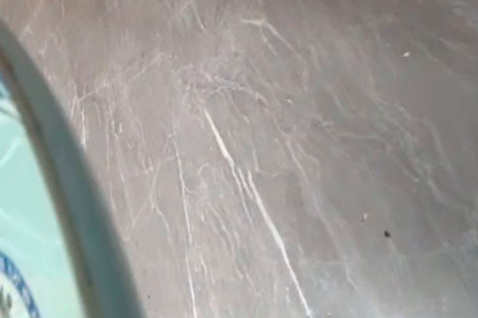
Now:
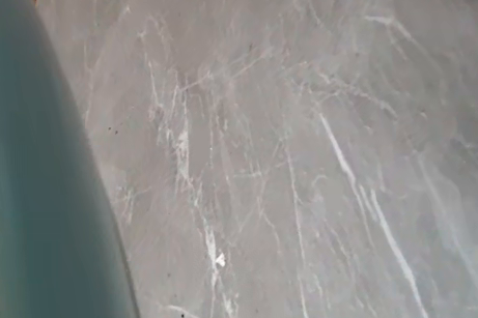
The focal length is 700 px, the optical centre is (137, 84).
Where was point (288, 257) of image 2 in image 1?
[177, 243]
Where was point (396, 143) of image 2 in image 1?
[268, 128]
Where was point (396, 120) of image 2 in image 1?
[268, 108]
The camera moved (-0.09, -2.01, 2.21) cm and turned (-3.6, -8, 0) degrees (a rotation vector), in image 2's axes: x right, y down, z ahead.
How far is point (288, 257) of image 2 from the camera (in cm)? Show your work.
Same point in image 1: (177, 243)
Lens distortion: small, but non-square pixels can throw off triangulation
Depth by eye ~ 29.2 cm
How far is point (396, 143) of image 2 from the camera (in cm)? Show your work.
Same point in image 1: (268, 128)
Lens distortion: small
With the camera's turn undone = (268, 128) rotated by (3.6, 8, 0) degrees = (372, 85)
Disparity in y = 85 - 143 = -58 px
Pixels from centre = 85 - 84 = 1 px
Depth = (focal length * move down - pixels from centre * move ahead) / disparity = (700 * (-2.01) - 1 * 2.21) / (-58) = (-1407 - 2.21) / (-58) = -1409.21 / (-58) = 24.3 cm
